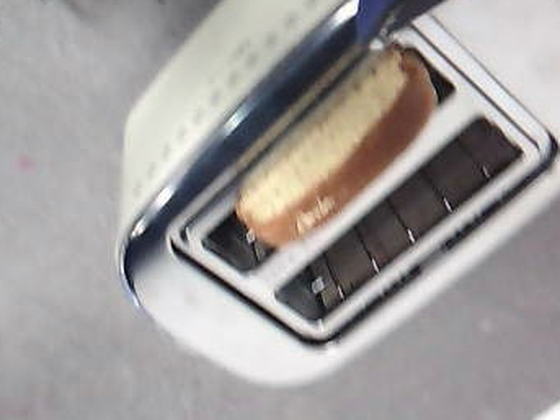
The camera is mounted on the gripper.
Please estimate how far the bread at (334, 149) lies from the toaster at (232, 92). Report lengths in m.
0.061 metres.

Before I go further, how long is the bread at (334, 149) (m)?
0.109 metres.

